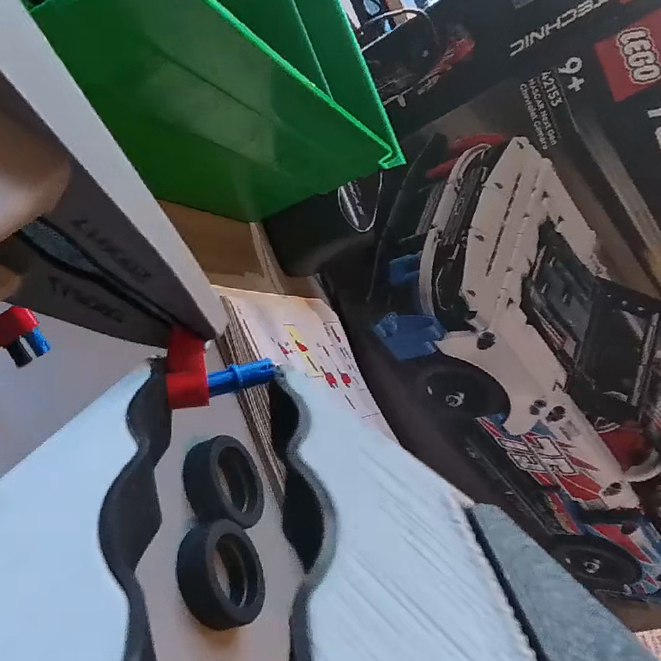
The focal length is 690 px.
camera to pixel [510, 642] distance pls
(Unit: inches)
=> 3 inches.
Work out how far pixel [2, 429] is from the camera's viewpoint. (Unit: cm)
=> 20 centimetres.
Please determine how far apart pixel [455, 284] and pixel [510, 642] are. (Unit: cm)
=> 46 centimetres.
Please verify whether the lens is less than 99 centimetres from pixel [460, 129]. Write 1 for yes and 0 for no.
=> 1
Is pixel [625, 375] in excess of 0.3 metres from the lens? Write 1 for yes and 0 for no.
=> 1
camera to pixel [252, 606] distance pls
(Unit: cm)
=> 26 centimetres.
